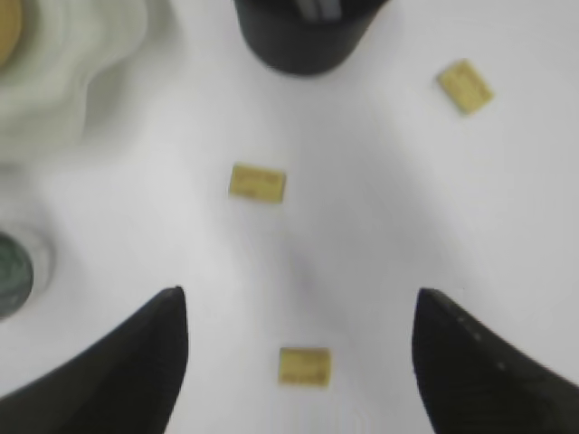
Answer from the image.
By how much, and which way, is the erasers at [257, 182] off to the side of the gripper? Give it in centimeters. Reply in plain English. Relative to the jaws, the side-to-side position of the erasers at [257, 182] is 2.3 centimeters left.
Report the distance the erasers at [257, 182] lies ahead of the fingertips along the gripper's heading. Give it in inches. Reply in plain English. The erasers at [257, 182] lies ahead of the gripper tips, along the gripper axis, by 6.2 inches.
